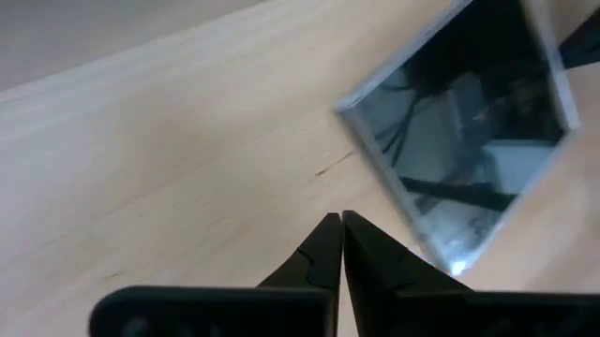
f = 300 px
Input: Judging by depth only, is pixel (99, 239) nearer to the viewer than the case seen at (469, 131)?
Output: yep
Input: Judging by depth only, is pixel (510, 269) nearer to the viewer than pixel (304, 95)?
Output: nope
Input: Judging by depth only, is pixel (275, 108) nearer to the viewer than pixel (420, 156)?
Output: yep
